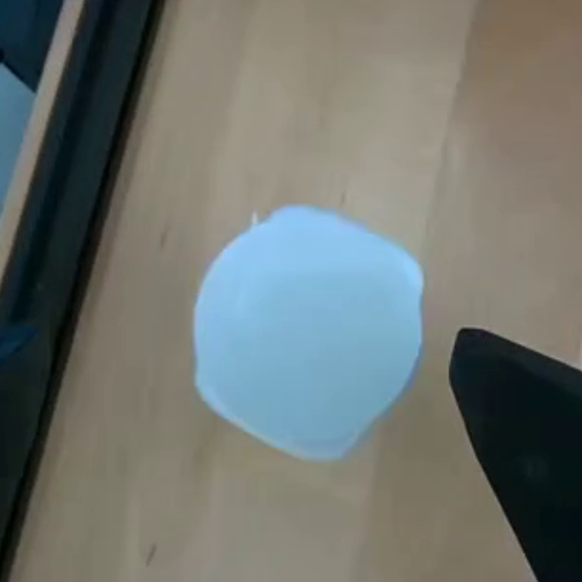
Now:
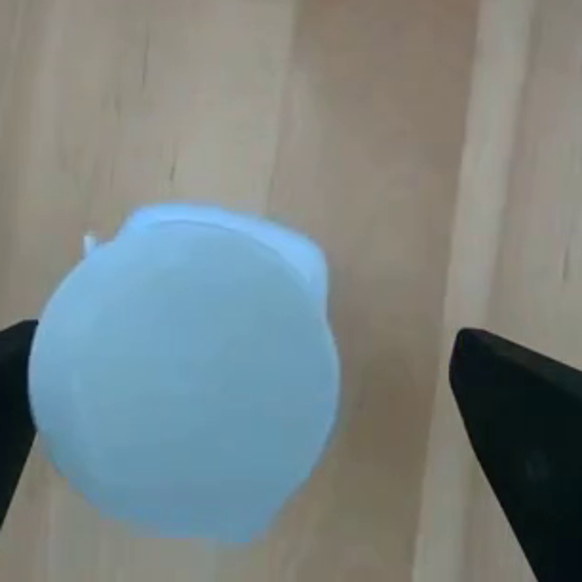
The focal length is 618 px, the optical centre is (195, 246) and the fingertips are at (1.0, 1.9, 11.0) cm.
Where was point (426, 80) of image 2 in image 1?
[575, 140]
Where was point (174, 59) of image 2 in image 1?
[347, 109]
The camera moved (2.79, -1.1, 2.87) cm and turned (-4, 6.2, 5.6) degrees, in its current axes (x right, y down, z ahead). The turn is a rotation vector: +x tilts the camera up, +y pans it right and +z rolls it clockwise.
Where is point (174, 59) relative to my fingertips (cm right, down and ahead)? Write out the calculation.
Match in image 1: (347, 109)
Lens distortion: small
Without the rotation = (347, 109) rotated by (4, -6.2, -5.6) degrees = (264, 55)
Parallax in x = 264 - 174 = 90 px
Pixels from centre = 264 - 195 = 69 px
Depth = (focal length · move right - pixels from centre · move ahead) / parallax = (618 · 2.79 - 69 · 2.87) / 90 = (1724.22 - 198.03) / 90 = 1526.19 / 90 = 17.0 cm
Right of the camera = (x - centre x) · depth / focal length = (174 - 195) · 17.0 / 618 = -0.6 cm
Down from the camera = (y - centre y) · depth / focal length = (59 - 246) · 17.0 / 618 = -5.1 cm
Offset = (right, down, depth) - fingertips = (-0.6, -5.1, 17.0) - (1.0, 1.9, 11.0) = (-1.6, -7.0, 6.0) cm
Between the fingers? no
